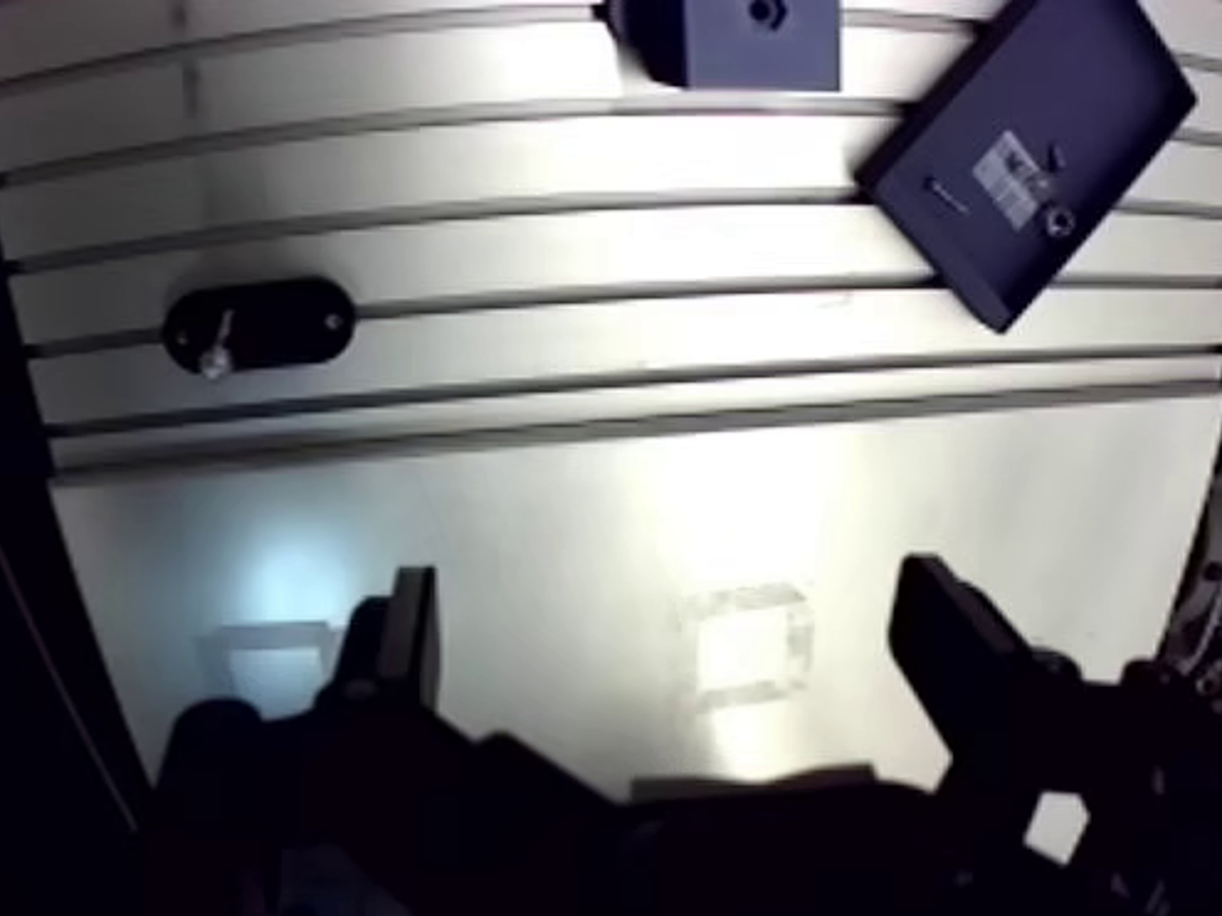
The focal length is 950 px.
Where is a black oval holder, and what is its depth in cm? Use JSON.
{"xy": [257, 324], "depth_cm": 47.8}
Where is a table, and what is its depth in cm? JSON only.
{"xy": [524, 504], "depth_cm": 53.8}
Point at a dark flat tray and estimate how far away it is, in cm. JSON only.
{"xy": [1104, 102], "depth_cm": 45.1}
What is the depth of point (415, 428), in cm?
52.6
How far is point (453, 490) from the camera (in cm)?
53.0
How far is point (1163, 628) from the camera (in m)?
0.627
